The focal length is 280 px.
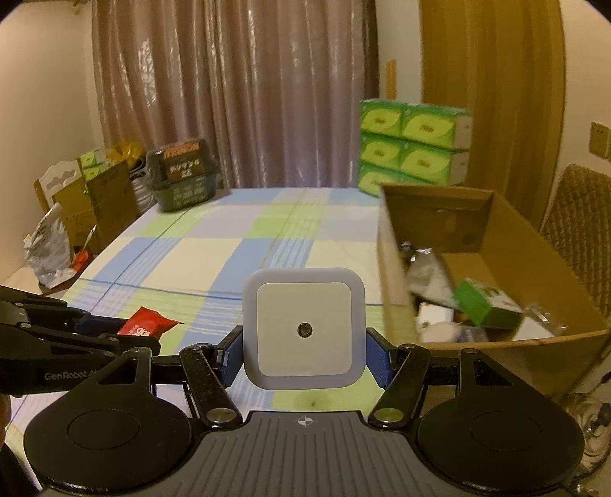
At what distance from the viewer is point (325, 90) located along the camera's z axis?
4.325 ft

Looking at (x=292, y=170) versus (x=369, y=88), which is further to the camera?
(x=292, y=170)

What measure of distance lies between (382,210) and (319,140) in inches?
49.57

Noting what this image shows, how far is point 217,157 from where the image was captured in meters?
1.543

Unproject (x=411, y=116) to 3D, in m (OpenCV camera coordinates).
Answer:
(0.232, -0.321, 0.526)

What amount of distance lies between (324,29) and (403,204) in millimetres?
1317

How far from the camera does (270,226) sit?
61.1 centimetres

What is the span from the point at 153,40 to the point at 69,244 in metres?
1.286

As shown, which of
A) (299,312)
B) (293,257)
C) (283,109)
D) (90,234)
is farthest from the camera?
(283,109)

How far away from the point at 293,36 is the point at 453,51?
3.385 feet

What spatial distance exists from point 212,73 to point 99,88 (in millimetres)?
930

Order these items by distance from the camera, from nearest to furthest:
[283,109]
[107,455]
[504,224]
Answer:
[107,455], [504,224], [283,109]

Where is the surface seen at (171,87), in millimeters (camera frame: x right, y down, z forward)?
(-782, -1049, 1322)

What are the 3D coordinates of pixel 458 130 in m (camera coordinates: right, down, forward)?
(0.309, -0.268, 0.466)

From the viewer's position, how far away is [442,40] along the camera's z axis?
49.6cm

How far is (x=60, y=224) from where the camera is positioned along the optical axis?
3.010ft

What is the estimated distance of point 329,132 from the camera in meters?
1.448

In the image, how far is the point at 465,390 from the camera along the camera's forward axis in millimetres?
62

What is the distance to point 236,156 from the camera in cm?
154.6

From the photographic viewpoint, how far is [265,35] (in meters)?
1.166

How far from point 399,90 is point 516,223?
73.4 centimetres

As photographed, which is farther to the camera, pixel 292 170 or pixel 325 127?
pixel 292 170

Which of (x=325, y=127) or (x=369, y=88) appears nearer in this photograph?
(x=369, y=88)
